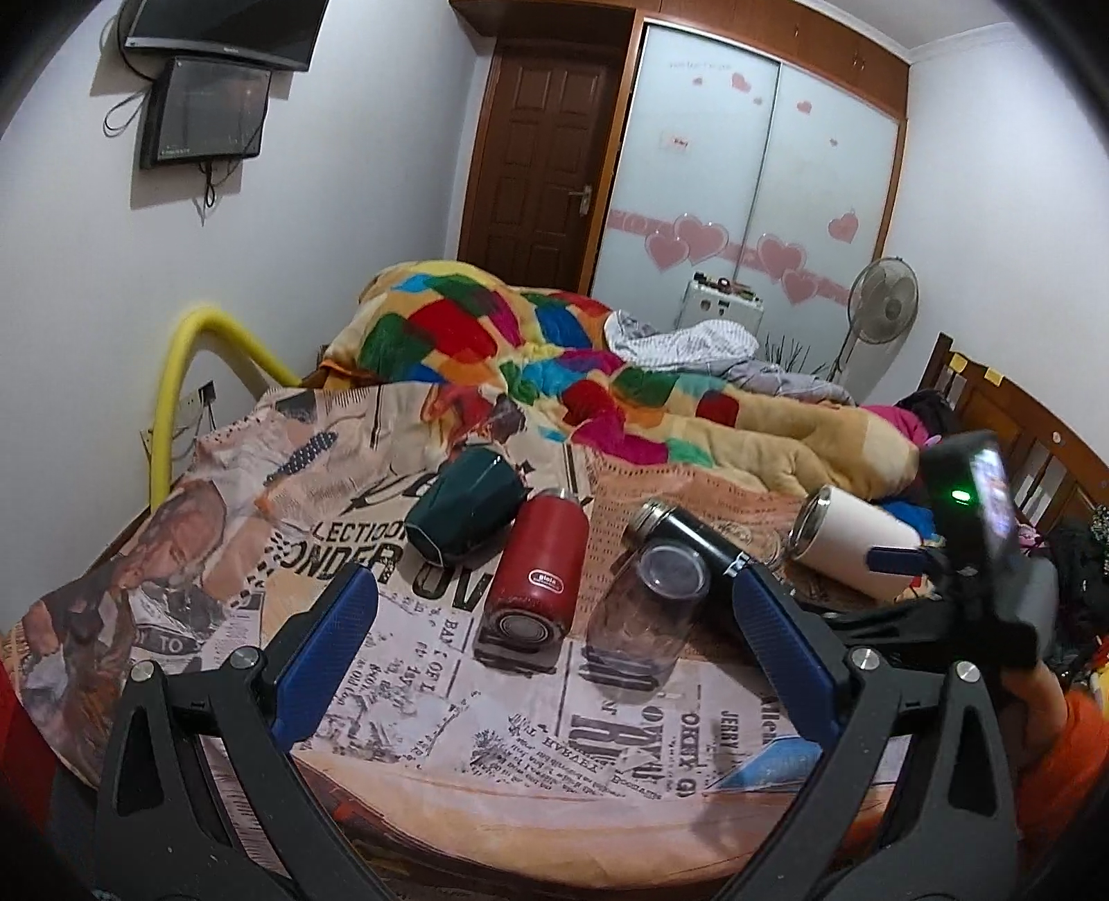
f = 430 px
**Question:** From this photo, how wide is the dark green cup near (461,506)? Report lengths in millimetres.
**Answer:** Just about 64 millimetres.

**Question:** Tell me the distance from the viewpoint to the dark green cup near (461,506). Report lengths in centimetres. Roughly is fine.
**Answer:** It's 31 centimetres away.

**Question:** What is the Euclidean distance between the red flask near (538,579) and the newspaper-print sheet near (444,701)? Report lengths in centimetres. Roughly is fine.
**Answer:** The distance is about 10 centimetres.

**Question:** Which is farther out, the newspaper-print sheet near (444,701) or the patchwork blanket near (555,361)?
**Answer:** the patchwork blanket

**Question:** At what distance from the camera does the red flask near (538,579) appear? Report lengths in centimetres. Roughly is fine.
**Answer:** Its depth is about 26 centimetres.

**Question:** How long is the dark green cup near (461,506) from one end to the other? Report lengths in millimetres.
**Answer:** It comes to about 99 millimetres.

